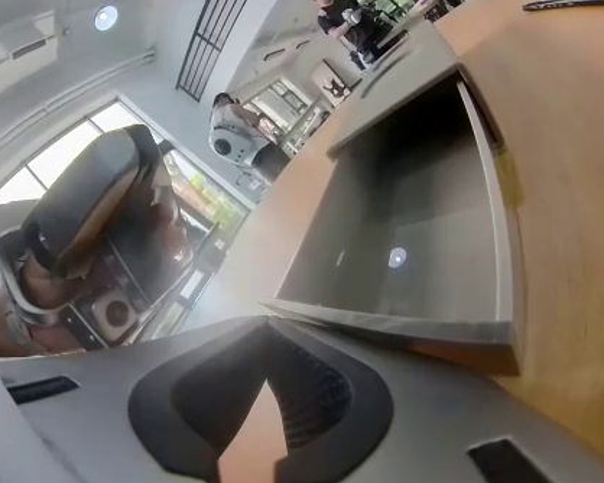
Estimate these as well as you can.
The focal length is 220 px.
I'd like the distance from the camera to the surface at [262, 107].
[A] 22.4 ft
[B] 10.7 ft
[A] 22.4 ft
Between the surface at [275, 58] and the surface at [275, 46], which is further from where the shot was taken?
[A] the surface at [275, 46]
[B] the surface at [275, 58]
[B] the surface at [275, 58]
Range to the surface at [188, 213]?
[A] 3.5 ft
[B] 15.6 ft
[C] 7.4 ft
[B] 15.6 ft
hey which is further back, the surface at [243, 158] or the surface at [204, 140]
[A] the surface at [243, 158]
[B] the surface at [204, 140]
[B] the surface at [204, 140]
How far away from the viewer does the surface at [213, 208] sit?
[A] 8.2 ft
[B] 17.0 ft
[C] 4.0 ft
[B] 17.0 ft
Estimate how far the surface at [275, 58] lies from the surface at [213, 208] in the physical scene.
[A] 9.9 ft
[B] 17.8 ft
[B] 17.8 ft
